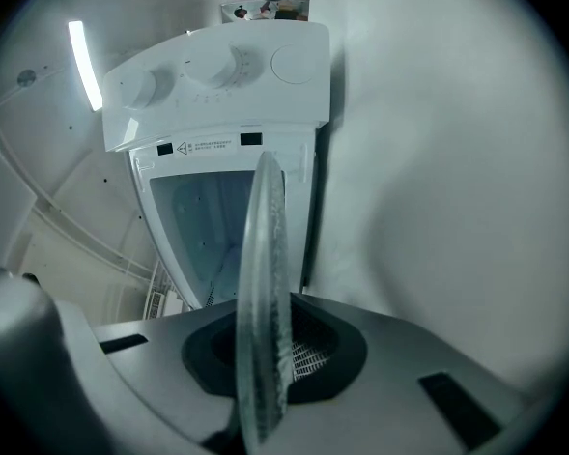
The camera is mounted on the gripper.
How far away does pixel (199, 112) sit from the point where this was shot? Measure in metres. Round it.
Pixel (199, 112) sits about 0.09 m away.
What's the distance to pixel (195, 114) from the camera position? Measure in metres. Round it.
The depth is 0.09 m.
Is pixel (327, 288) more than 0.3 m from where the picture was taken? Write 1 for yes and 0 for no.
0
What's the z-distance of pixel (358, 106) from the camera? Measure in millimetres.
83 mm.
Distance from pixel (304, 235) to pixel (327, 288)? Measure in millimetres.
73 mm or so.
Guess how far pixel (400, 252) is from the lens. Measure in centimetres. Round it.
About 6 cm from the camera.
